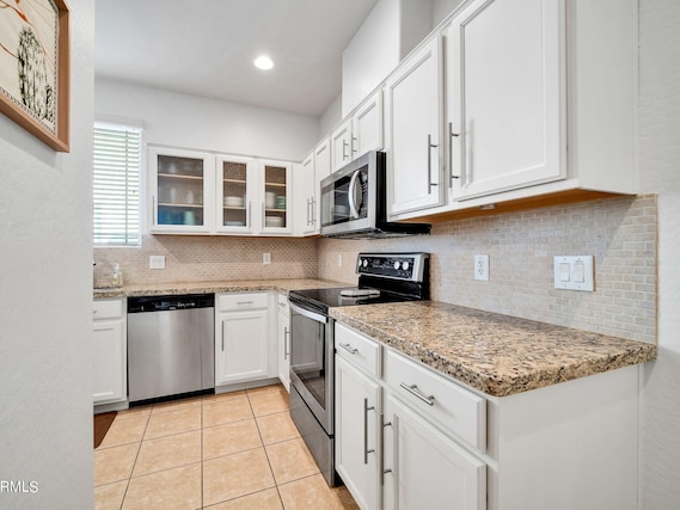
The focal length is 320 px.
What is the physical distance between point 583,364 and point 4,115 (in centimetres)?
132

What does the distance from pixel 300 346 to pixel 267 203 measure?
1.56 m

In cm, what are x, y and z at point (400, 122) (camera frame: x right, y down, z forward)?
(28, -62, 152)

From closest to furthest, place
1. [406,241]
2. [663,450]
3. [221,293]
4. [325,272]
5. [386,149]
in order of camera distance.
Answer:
[663,450]
[386,149]
[406,241]
[221,293]
[325,272]

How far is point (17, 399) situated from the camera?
1.88ft

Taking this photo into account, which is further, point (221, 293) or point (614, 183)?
point (221, 293)

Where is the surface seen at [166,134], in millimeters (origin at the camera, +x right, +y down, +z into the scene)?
(-1580, -1097, 2897)

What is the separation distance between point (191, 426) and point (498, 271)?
213 centimetres

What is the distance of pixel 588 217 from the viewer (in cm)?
108

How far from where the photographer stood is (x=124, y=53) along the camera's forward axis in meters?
2.35

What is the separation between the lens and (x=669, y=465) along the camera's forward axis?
909 mm

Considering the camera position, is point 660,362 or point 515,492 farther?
point 660,362

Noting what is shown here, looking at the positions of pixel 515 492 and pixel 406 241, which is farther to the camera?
pixel 406 241

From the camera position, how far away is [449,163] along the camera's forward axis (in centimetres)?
123

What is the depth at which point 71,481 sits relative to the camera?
789 mm

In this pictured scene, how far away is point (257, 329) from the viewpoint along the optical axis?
2702mm

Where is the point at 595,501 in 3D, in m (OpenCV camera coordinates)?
(0.68, 0.66, 0.87)

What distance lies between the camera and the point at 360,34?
2.10 metres

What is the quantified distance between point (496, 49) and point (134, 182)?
9.73 feet

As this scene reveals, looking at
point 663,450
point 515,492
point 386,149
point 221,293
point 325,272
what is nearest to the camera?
point 515,492

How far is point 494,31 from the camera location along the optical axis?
1.05 m

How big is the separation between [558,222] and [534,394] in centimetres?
68

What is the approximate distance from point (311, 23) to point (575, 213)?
6.34 feet
